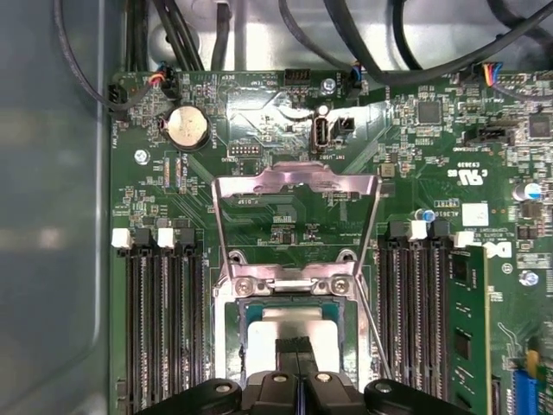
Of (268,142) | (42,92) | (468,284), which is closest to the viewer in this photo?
(42,92)

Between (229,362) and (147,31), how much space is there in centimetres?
18.4

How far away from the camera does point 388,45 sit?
190 millimetres

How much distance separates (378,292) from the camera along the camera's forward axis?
170 millimetres

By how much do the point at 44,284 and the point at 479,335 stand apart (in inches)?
6.84

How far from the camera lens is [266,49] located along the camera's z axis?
0.19 metres

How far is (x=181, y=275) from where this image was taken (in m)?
0.17

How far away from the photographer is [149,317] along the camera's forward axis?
0.17m

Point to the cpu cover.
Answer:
[294,183]

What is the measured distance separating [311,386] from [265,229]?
8.3cm

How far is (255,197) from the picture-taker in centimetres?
17.2

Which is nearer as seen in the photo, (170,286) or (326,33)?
(170,286)

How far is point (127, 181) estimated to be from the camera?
17.2cm

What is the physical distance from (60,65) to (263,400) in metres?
0.14

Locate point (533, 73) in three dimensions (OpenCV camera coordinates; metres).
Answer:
(0.135, -0.072, 0.177)

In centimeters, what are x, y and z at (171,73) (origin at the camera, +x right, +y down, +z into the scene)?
(-4.9, -6.5, 16.0)

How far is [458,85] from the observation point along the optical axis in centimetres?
17.6

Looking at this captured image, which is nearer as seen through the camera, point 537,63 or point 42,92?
point 42,92
